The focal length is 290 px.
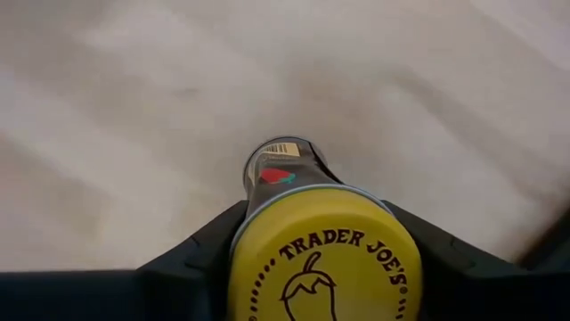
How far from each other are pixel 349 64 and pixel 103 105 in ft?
0.56

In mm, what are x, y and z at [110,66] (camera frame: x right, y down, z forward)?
(-118, -64, 193)

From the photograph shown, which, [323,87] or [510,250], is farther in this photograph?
[510,250]

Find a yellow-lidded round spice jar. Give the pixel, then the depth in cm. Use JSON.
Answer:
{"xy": [322, 254], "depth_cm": 6.6}

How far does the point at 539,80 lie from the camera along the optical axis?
0.581 ft

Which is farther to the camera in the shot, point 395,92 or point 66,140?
point 66,140

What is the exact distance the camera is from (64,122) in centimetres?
20.6

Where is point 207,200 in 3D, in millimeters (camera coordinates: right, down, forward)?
(-58, 29, 215)

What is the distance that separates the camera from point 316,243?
0.07m

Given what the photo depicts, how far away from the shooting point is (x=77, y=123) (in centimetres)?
20.5

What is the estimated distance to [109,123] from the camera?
204 millimetres

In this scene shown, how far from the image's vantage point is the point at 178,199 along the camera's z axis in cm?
21.6

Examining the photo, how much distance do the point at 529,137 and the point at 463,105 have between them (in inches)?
1.95

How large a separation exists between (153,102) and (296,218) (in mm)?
171

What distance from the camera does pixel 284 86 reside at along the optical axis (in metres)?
0.19

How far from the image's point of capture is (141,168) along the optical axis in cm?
21.2

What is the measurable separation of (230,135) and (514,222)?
8.27 inches
